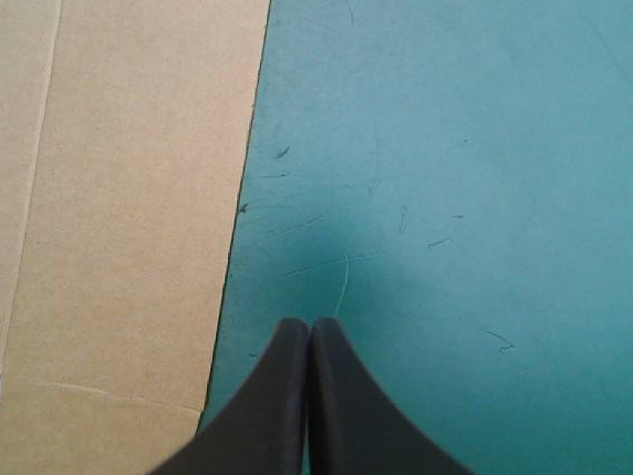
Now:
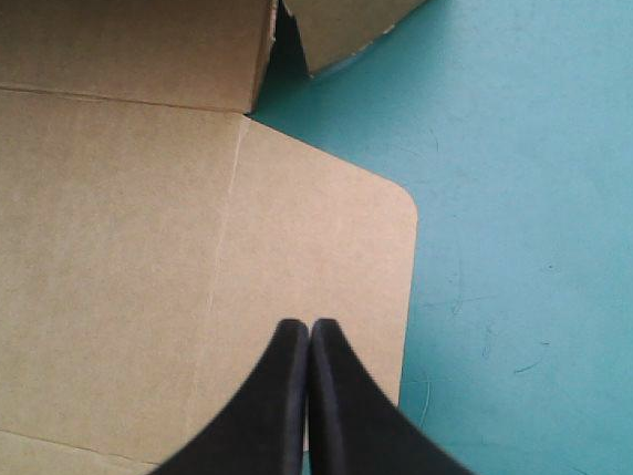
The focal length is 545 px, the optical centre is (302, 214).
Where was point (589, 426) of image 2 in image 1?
[499, 292]
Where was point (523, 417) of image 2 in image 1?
[438, 288]
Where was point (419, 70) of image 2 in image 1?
out of view
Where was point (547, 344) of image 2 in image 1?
[461, 218]
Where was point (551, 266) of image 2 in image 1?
[466, 140]
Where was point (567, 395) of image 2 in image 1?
[479, 264]
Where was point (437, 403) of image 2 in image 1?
[356, 281]
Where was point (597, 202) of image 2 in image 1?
[512, 72]
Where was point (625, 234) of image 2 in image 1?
[538, 103]
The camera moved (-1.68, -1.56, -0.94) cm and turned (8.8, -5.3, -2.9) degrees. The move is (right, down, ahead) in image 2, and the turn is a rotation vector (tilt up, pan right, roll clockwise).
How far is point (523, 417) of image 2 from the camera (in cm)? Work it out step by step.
Match in image 1: (438, 288)
Lens distortion: small
With the camera's turn undone = (438, 288) rotated by (-8.8, 5.3, 2.9) degrees = (493, 388)
Parallax in x = 493 - 523 = -30 px
Pixels from centre = 493 - 302 = 191 px
Depth = (focal length · move right - pixels from centre · move ahead) / parallax = (545 · (-1.68) - 191 · (-0.94)) / (-30) = (-915.6 - (-179.54)) / (-30) = -736.06 / (-30) = 24.5 cm
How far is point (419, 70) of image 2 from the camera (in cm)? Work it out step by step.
Match in image 1: out of view, so can't triangulate
Estimated depth ≈ 28.8 cm
